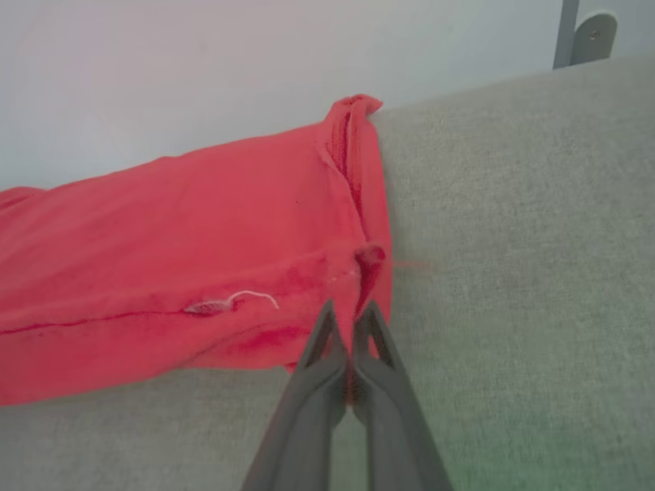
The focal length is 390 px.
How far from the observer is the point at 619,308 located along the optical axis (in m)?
0.147

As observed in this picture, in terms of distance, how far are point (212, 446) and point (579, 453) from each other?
13.6 centimetres

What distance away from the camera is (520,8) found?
0.335 m

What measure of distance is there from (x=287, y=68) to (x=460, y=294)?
1.020 feet

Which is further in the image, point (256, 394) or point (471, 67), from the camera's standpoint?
point (471, 67)

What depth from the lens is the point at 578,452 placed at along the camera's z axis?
126 millimetres

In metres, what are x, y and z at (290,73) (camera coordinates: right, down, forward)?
(-0.038, -0.173, 0.392)

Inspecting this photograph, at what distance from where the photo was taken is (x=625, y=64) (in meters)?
0.227

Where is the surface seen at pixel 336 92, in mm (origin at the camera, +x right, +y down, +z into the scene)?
(9, -161, 409)

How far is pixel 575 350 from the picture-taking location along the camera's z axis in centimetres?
14.4

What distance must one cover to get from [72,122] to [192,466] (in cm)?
42.9

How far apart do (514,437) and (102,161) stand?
522 mm

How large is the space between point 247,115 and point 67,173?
256 mm

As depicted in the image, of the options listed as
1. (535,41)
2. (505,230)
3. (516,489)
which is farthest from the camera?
(535,41)

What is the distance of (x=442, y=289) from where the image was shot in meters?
0.173

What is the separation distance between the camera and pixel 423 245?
189 mm

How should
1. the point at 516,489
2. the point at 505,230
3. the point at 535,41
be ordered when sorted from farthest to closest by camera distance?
the point at 535,41 → the point at 505,230 → the point at 516,489

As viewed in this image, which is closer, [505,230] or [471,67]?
[505,230]

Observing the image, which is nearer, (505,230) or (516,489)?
(516,489)

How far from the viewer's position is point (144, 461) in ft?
0.543

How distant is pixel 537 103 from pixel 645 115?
0.056m

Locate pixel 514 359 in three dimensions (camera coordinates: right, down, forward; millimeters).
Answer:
(72, 44, 148)

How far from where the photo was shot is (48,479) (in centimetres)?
17.4
